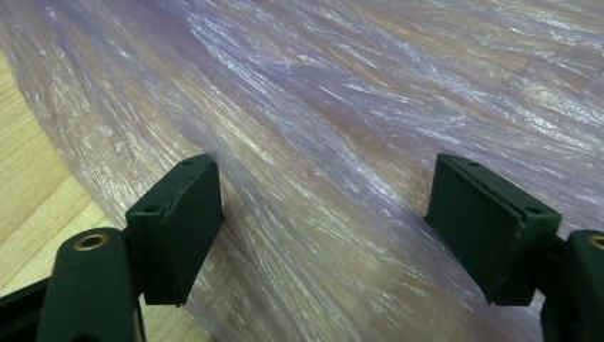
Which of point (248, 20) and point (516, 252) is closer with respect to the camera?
point (516, 252)

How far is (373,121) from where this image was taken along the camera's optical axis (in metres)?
0.112

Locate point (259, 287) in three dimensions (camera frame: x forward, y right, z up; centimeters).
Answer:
(8.7, -1.2, -3.3)

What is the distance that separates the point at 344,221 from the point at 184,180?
1.88 inches

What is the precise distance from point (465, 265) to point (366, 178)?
3.7 centimetres

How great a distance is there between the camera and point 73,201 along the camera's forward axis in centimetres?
10.9

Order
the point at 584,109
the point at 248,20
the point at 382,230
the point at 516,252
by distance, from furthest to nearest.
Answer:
the point at 248,20, the point at 584,109, the point at 382,230, the point at 516,252

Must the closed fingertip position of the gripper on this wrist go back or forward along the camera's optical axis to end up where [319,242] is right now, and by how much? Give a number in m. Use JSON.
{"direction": "back", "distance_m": 0.021}

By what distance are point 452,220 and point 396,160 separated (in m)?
0.027

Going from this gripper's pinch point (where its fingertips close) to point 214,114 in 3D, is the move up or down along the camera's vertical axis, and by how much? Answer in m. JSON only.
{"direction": "up", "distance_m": 0.028}

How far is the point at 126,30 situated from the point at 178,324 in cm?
12.4

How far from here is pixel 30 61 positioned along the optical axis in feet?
0.417

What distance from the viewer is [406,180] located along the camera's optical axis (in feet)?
0.330

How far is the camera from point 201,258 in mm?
81

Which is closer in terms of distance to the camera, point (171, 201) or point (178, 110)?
point (171, 201)

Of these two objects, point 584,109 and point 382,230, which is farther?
point 584,109

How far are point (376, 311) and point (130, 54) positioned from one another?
0.440 feet

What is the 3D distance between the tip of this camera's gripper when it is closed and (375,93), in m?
0.043

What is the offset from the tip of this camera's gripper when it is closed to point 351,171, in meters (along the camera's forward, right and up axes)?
(-0.012, 0.007, 0.007)

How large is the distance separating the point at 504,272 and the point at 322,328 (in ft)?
0.152

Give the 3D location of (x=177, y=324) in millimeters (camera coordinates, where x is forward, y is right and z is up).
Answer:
(85, -35, -42)

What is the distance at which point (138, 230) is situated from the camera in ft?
0.209

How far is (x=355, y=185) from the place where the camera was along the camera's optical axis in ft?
0.327

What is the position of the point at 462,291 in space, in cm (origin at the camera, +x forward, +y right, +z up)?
(8.7, 4.5, -3.4)

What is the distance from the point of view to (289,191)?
9.9 cm

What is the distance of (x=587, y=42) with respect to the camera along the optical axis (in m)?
0.140

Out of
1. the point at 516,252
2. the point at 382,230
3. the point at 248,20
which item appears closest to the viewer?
the point at 516,252
